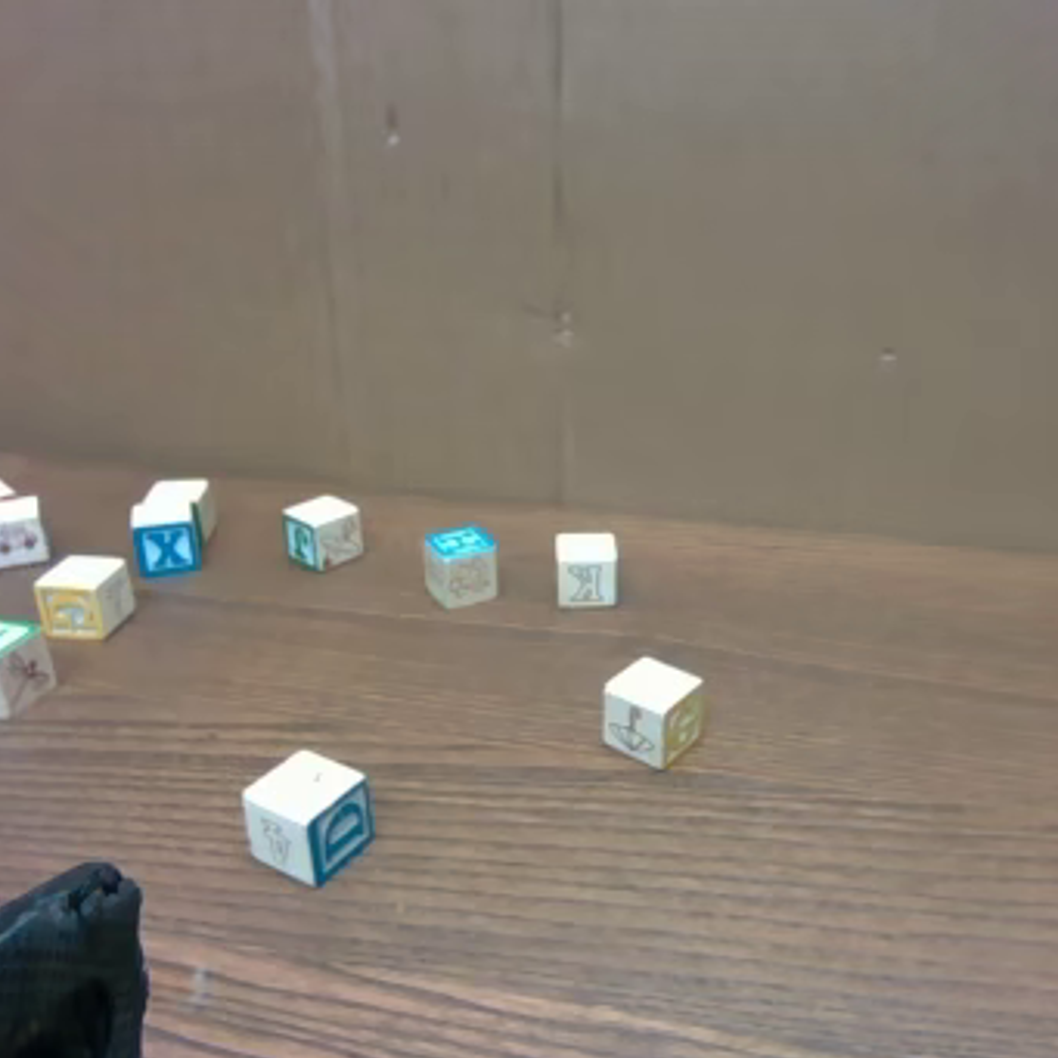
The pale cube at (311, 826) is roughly 47 millimetres across.
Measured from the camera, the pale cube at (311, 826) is 333 millimetres away.
